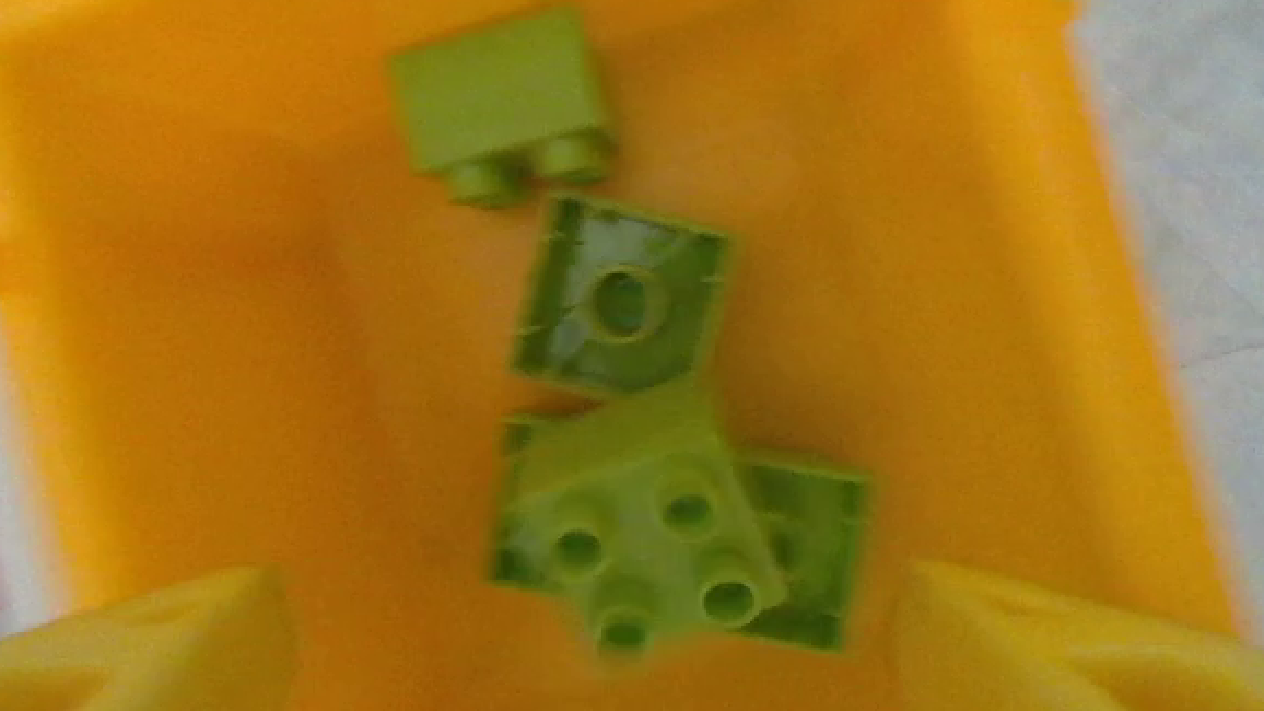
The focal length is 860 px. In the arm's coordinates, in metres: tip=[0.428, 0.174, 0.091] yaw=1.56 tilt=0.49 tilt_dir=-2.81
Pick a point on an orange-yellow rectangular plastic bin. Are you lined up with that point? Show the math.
Orange-yellow rectangular plastic bin: at (147, 305)
Spot straight below the gripper: (628, 523)
Error right in the picture ≈ -0.061 m
Error up in the picture ≈ 0.033 m
Picture right, in the arm's axes = (cos(yaw), sin(yaw)) = (cos(1.56), sin(1.56)) = (0.011, 1.000)
Picture up, in the arm's axes = (-sin(yaw), cos(yaw)) = (-1.000, 0.011)
Move = error right · picture right + error up · picture up = -0.061 · (0.011, 1.000) + 0.033 · (-1.000, 0.011) = (-0.034, -0.061) m
New position = tip + move = (0.428, 0.174) + (-0.034, -0.061) = (0.394, 0.113) m
Distance to move = √((-0.034)² + (-0.061)²) = 0.070 m
Lined up (within 0.02 m)? 0.070 ≥ 0.02, so no
